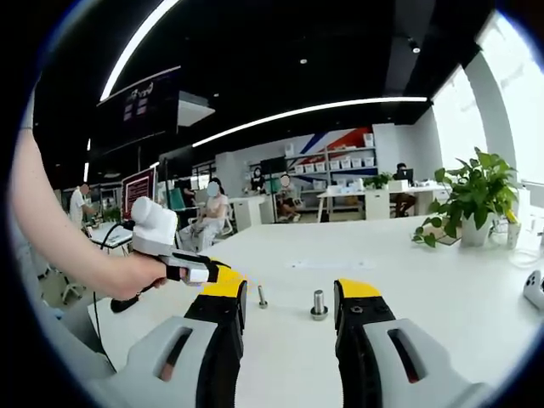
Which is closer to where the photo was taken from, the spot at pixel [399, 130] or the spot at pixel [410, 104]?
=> spot at pixel [410, 104]
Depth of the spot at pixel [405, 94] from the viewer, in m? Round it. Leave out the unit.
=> 3.2
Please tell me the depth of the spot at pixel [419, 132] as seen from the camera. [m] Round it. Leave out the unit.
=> 3.8
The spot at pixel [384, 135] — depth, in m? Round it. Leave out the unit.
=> 4.6
